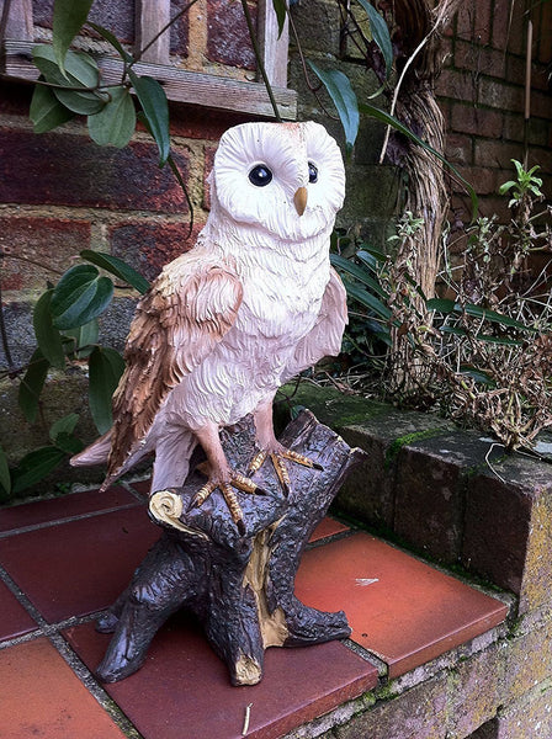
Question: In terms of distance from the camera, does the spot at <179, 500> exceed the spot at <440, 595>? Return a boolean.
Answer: False

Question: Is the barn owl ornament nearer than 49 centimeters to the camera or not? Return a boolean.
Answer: False

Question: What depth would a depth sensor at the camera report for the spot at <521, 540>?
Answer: Around 81.1 centimeters.

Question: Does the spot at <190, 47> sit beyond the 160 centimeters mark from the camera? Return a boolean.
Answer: False

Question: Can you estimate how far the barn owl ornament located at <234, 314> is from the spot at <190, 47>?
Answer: Around 41.9 centimeters.

